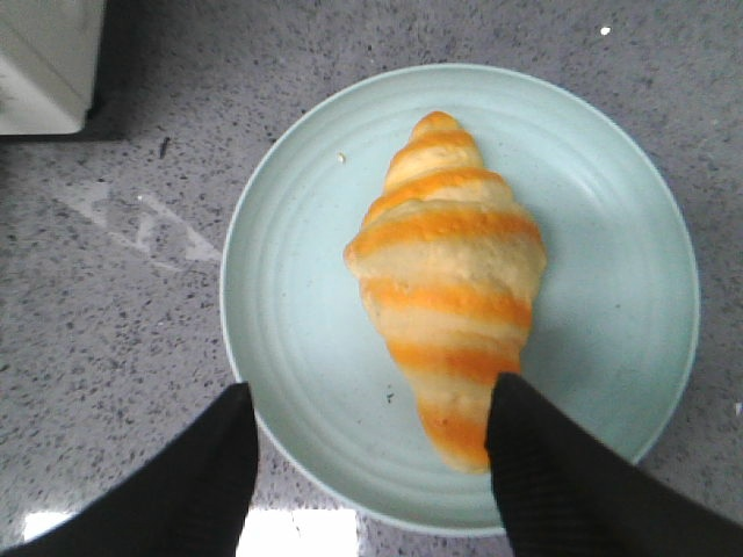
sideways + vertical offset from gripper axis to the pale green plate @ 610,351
right 106 mm / down 54 mm
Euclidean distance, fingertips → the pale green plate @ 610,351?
roughly 174 mm
